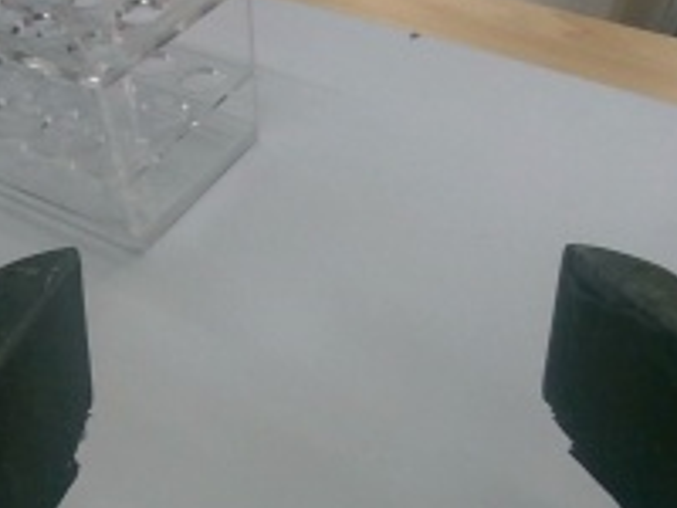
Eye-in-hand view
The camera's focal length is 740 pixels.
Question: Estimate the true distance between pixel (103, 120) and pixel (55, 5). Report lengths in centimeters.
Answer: about 5.3 centimeters

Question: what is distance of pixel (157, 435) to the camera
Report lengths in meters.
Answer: about 0.210 meters

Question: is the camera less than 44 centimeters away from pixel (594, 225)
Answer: yes

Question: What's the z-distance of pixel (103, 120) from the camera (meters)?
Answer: about 0.224 meters

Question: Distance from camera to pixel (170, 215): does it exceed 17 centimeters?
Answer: yes

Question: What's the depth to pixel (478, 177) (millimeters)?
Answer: about 301 millimeters

